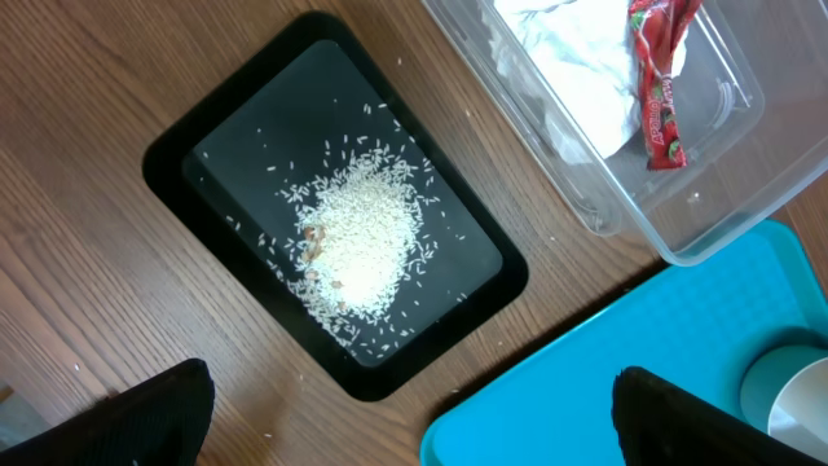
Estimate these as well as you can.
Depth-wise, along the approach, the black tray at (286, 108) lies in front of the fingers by 28.1 centimetres.
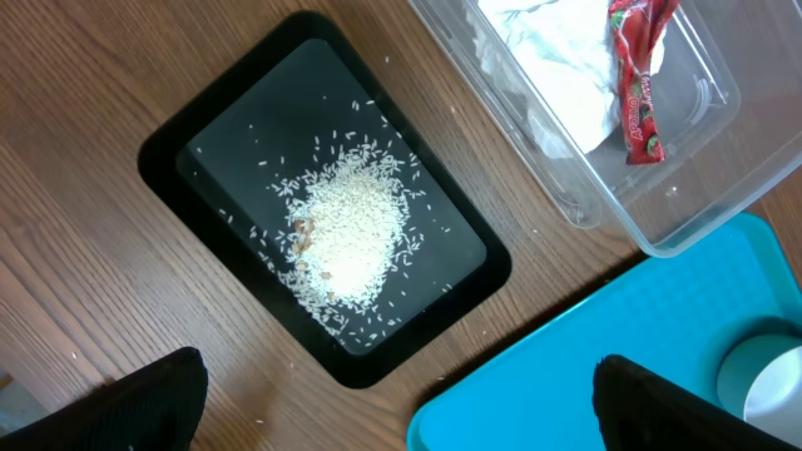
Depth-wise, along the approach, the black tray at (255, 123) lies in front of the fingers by 27.6 centimetres.
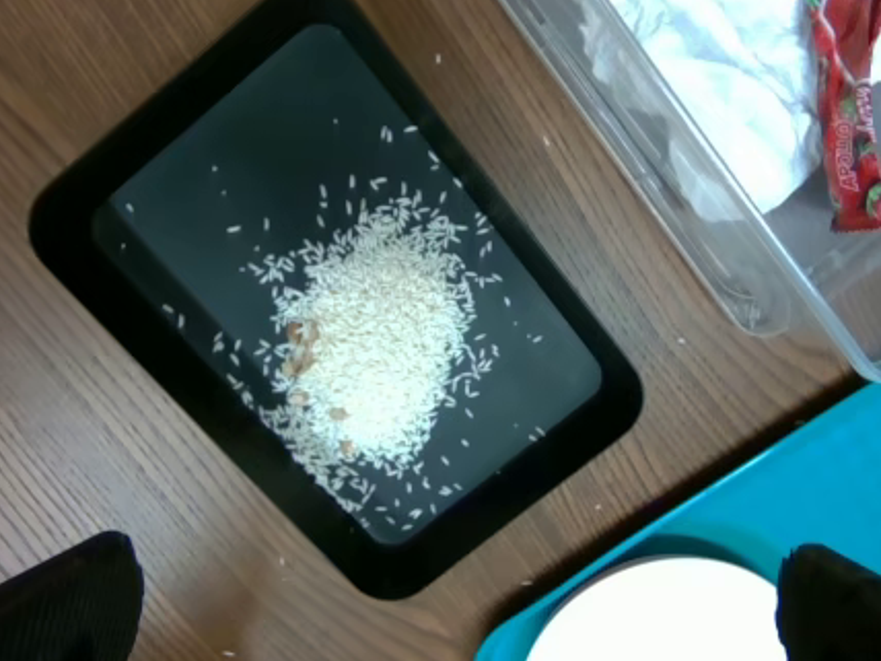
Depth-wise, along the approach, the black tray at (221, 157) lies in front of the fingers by 27.5 centimetres.
